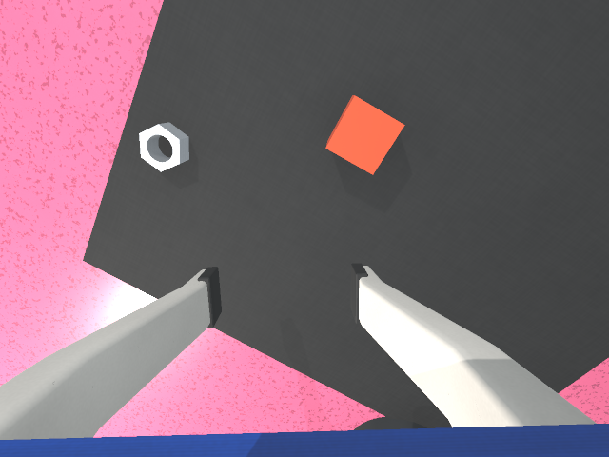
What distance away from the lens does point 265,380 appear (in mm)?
290

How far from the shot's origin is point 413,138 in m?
0.193

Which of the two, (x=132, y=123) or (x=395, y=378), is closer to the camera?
(x=132, y=123)

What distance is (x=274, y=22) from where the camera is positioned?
0.177 meters

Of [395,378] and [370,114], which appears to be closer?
[370,114]

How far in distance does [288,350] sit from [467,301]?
14.7 cm

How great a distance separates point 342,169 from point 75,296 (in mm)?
251

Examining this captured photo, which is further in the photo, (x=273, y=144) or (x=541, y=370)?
(x=541, y=370)

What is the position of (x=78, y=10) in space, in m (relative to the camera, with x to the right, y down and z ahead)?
(-0.133, -0.128, 0.187)

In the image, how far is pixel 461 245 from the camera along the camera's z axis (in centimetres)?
21.7

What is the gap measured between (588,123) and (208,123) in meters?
0.223

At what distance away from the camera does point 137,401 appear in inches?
12.59

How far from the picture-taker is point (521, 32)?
16.7cm

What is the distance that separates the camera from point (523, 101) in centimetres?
18.0

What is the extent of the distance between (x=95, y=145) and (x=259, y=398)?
0.832 ft

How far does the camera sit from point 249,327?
0.867 feet

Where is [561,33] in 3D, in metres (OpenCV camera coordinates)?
(0.134, -0.101, 0.166)
